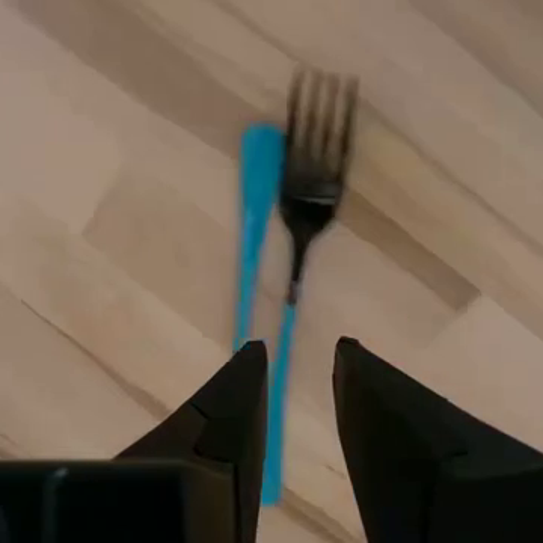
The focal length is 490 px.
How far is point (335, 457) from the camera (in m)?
0.226
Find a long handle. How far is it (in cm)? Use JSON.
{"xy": [281, 370], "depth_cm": 21.9}
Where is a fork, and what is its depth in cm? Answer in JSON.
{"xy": [320, 110], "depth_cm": 18.7}
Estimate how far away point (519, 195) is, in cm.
18.2
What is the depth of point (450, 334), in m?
0.201
